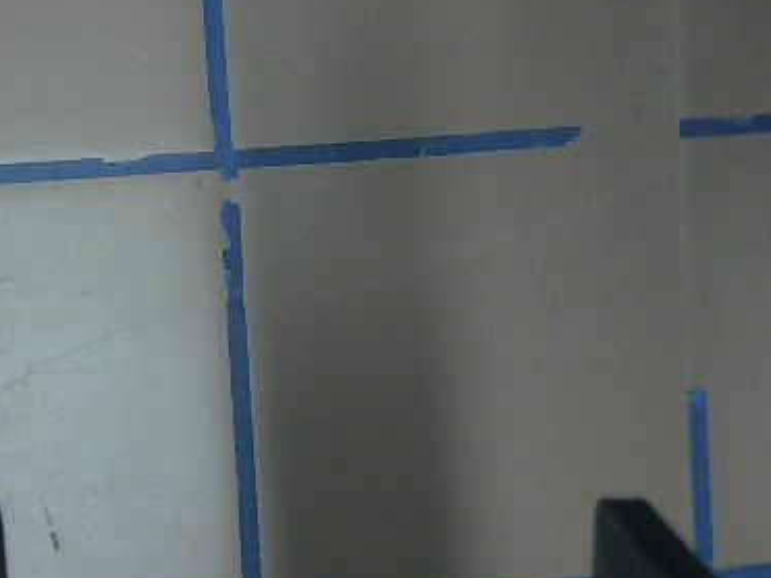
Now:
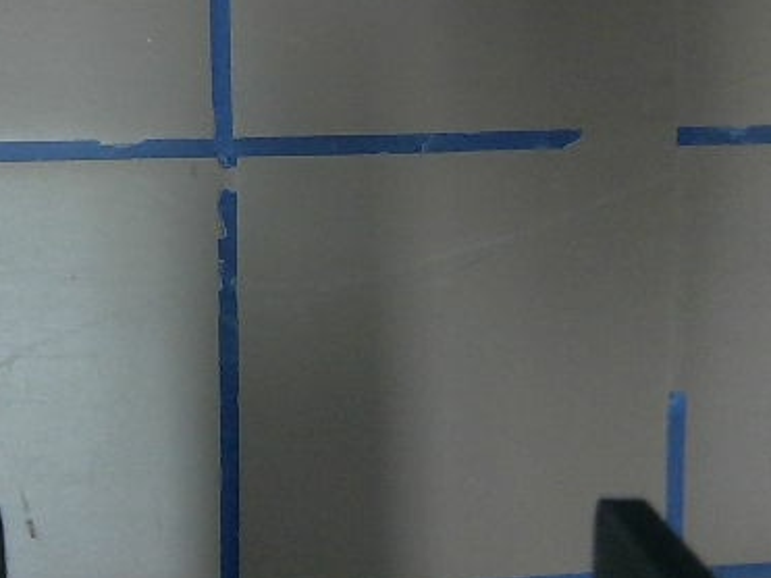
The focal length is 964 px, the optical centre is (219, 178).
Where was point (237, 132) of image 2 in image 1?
[237, 143]
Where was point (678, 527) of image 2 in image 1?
[706, 526]
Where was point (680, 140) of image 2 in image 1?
[683, 132]
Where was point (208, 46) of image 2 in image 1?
[205, 62]
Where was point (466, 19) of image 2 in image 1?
[459, 22]
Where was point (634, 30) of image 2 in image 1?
[630, 24]
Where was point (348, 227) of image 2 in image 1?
[351, 233]
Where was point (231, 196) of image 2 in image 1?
[234, 207]
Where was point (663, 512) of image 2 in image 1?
[684, 511]
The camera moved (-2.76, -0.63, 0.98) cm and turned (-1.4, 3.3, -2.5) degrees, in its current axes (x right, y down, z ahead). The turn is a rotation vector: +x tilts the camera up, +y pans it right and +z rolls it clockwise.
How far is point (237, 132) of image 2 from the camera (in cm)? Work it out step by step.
Same point in image 1: (237, 143)
Lens distortion: small
With the camera's turn undone = (237, 143) rotated by (1.4, -3.3, 2.5) degrees = (183, 119)
Parallax in x = 183 - 237 = -54 px
Pixels from centre = 183 - 219 = -36 px
Depth = (focal length · move right - pixels from centre · move ahead) / parallax = (964 · (-2.76) - (-36) · 0.98) / (-54) = (-2660.64 - (-35.28)) / (-54) = -2625.36 / (-54) = 48.6 cm
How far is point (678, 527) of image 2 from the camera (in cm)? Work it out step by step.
Same point in image 1: (706, 526)
Lens distortion: small
With the camera's turn undone = (706, 526) rotated by (1.4, -3.3, 2.5) degrees = (620, 510)
Parallax in x = 620 - 678 = -58 px
Pixels from centre = 620 - 219 = 401 px
Depth = (focal length · move right - pixels from centre · move ahead) / parallax = (964 · (-2.76) - 401 · 0.98) / (-58) = (-2660.64 - 392.98) / (-58) = -3053.62 / (-58) = 52.6 cm
